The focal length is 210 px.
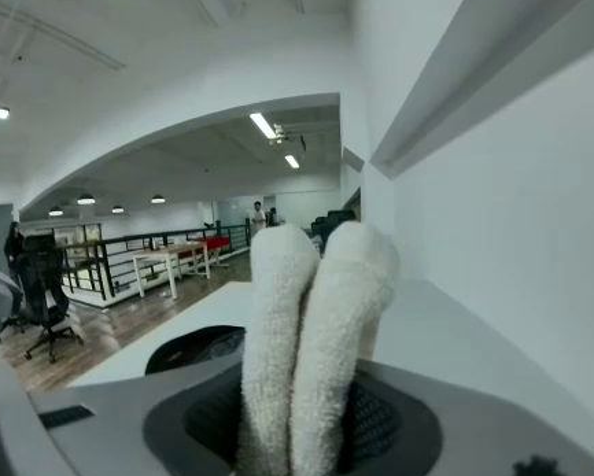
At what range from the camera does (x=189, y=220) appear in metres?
5.271

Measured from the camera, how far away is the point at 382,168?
1.473 meters

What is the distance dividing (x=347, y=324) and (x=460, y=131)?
0.834m

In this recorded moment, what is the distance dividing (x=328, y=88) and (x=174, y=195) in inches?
207.72

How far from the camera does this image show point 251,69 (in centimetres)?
167.8

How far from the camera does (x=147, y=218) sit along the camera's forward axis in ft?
17.507

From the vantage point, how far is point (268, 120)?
3609mm

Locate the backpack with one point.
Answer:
[195,346]

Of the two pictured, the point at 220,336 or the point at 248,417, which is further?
the point at 220,336

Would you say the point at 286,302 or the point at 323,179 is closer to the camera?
the point at 286,302

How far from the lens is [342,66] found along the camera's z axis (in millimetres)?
1536

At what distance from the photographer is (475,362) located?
0.993 feet

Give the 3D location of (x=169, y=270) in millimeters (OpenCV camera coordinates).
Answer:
(-1907, 465, 2781)

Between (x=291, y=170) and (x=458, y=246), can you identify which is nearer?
(x=458, y=246)

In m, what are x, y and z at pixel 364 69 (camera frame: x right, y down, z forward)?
(0.478, -1.233, 1.256)

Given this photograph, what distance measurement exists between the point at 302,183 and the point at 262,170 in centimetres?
121.4

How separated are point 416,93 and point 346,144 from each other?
3.155ft

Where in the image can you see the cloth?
[316, 325]

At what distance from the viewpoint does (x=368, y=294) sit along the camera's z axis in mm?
71
